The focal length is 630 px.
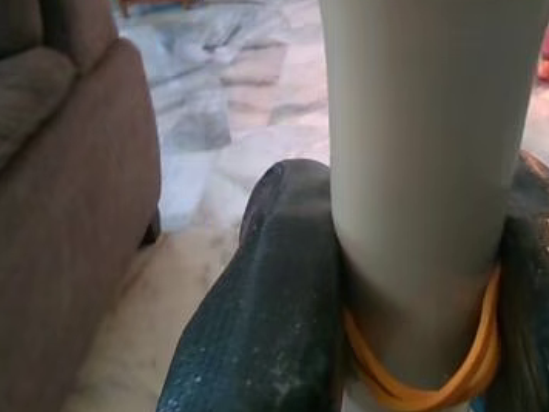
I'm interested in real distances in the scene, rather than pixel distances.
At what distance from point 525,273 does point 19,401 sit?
97.3 centimetres

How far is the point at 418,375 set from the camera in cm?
7.2

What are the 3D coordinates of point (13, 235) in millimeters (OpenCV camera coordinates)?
(-350, 37, 914)

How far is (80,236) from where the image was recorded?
1033mm

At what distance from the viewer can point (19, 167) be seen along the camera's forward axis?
921 mm

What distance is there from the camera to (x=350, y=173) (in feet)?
0.23

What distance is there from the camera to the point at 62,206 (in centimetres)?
98.2

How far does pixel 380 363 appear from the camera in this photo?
74 mm

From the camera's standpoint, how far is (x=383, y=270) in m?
0.07

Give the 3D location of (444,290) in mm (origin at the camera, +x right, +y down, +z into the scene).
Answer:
(19, 9, 68)

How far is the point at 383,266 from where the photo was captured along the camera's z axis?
0.07 meters

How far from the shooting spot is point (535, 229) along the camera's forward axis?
0.07 metres

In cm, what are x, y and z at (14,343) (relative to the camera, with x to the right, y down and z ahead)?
(-34.5, 18.2, 92.1)
